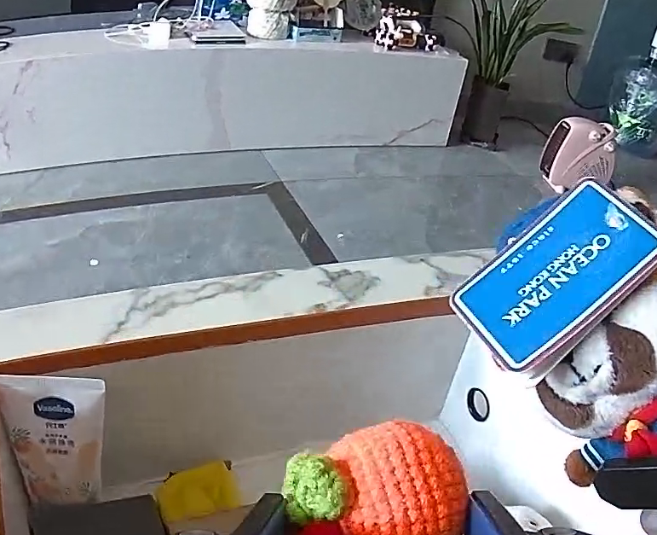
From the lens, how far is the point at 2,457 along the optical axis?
27.7 centimetres

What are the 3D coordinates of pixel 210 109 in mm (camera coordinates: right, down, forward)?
(-317, -424, 1648)

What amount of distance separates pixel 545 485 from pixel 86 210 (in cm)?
128.7

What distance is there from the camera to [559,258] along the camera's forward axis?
171 mm

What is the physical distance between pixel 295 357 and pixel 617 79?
244.8cm

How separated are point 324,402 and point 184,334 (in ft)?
0.38

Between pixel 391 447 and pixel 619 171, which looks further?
pixel 619 171

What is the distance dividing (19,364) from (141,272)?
0.98m

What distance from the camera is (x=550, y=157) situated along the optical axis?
72.98 inches

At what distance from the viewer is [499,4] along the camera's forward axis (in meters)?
1.95

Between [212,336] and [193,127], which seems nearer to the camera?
[212,336]

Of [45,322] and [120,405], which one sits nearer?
[120,405]

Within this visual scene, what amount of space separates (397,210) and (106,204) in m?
0.71

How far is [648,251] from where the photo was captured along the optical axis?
0.16 meters

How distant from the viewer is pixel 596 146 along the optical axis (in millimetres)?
1782

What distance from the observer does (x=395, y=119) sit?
188.5 cm

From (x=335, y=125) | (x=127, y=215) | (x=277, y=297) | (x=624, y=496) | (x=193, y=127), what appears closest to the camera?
(x=624, y=496)

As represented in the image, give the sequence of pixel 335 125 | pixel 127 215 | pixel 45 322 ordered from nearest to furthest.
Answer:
pixel 45 322
pixel 127 215
pixel 335 125

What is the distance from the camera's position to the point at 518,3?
1899mm

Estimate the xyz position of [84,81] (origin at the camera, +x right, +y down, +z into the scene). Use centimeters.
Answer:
(-60.7, -47.5, 146.5)

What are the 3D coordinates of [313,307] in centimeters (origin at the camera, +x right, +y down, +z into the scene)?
(-1.3, 3.4, 54.4)

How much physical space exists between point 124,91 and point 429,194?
2.785ft

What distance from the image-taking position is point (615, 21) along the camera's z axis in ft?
7.28
